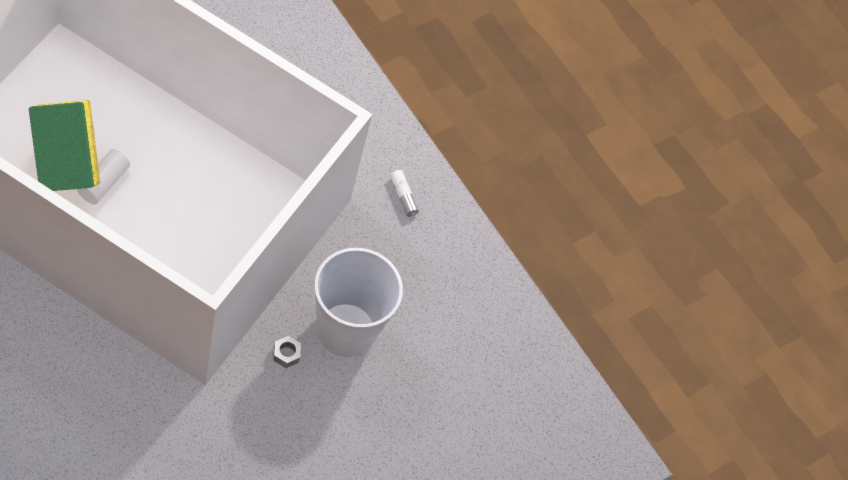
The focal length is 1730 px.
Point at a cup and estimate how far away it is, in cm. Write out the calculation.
Pixel: (355, 299)
Edges: (359, 248), (359, 354)
Span in pixels = 354 - 248 = 106 px
True span ≈ 10.9 cm
Depth = focal length * true span / span in pixels = 1730 * 10.9 / 106 = 177.9 cm
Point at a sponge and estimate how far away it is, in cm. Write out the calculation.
Pixel: (64, 145)
Edges: (59, 102), (69, 189)
Span in pixels = sqrt((69 - 59)^2 + (189 - 102)^2) = 88 px
True span ≈ 8.6 cm
Depth = focal length * true span / span in pixels = 1730 * 8.6 / 88 = 169.1 cm
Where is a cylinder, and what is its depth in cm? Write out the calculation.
Pixel: (108, 176)
Edges: (84, 198), (123, 154)
Span in pixels = sqrt((123 - 84)^2 + (198 - 154)^2) = 59 px
True span ≈ 6.0 cm
Depth = focal length * true span / span in pixels = 1730 * 6.0 / 59 = 175.9 cm
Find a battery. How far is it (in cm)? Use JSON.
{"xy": [404, 193], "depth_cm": 181.7}
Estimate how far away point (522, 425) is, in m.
1.729
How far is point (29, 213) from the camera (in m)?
1.617
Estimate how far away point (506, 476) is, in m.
1.700
